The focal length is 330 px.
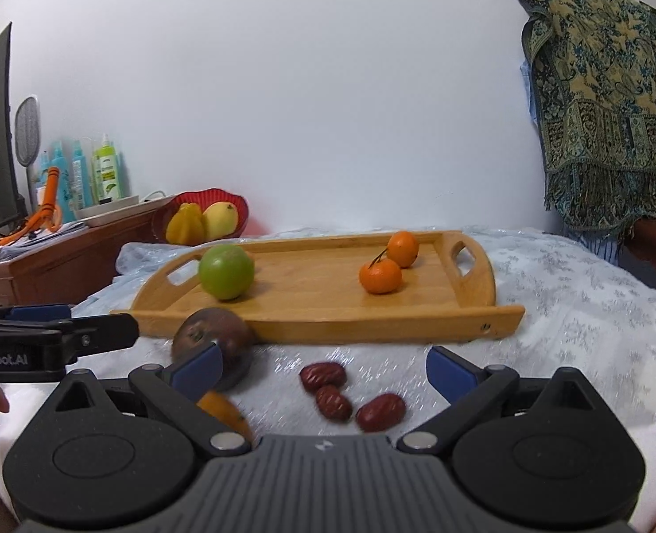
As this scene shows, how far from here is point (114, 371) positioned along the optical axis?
0.784 ft

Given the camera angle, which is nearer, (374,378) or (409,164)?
(374,378)

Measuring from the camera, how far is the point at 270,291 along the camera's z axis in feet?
1.155

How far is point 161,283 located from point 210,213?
29.9cm

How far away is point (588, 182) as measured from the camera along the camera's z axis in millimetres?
493

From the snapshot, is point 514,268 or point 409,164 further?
point 409,164

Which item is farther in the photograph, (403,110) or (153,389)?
(403,110)

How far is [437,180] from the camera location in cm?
71.5

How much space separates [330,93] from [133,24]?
69.8 centimetres

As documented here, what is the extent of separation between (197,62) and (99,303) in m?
0.664

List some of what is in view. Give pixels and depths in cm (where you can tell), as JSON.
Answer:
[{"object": "wooden tray", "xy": [311, 327], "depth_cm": 24.6}, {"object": "green round fruit", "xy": [226, 270], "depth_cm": 31.5}, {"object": "red bowl", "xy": [204, 219], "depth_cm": 61.8}, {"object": "dark purple fruit", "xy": [212, 335]}, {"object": "shiny pale tablecloth", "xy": [572, 316], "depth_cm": 23.9}]

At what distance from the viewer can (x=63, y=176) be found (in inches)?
21.63

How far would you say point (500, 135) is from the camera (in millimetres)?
651

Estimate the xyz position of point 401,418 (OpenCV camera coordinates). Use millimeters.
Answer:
(42, 85, 169)

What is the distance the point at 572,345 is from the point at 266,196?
725 millimetres

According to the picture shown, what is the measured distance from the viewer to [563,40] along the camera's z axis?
18.57 inches

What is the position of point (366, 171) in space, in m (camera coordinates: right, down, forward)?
(0.090, -0.220, 0.738)

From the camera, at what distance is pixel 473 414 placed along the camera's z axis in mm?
65
